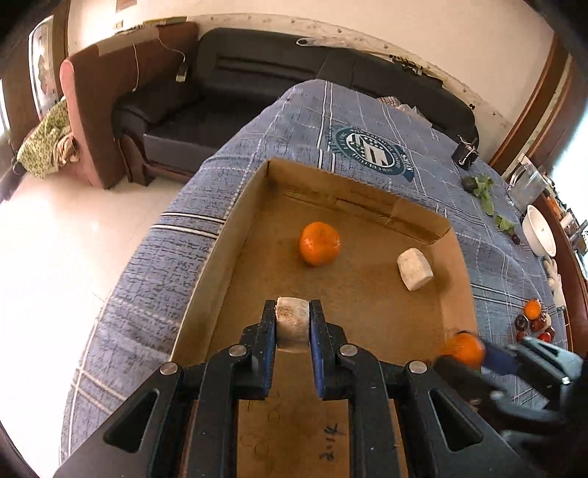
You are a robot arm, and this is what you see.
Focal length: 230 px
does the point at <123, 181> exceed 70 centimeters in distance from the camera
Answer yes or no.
Yes
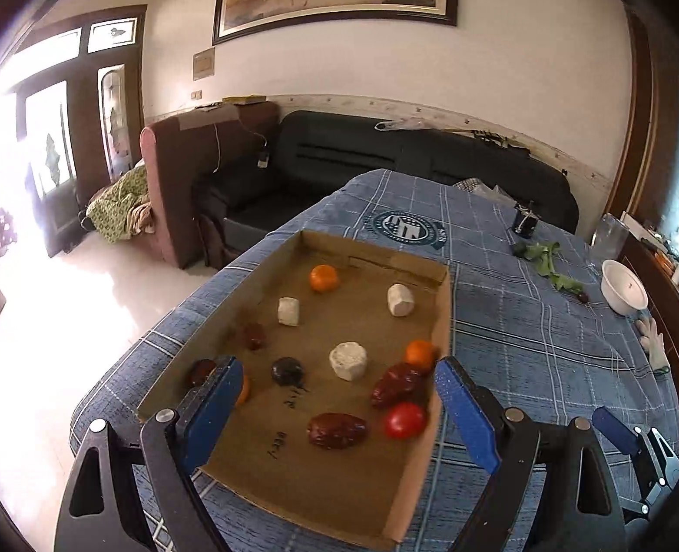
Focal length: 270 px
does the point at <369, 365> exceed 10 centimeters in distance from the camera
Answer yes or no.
Yes
